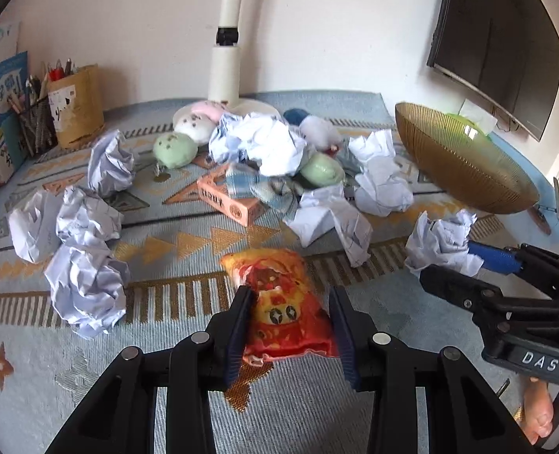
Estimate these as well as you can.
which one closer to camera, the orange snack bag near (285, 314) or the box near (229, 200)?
the orange snack bag
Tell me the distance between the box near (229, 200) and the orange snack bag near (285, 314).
0.106 m
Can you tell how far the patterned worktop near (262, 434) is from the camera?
0.089 m
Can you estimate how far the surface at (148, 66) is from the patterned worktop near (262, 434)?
0.490 m
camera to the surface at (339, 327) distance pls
0.091 m
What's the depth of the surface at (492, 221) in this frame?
0.247 m
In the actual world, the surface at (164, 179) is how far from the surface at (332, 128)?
0.204 m
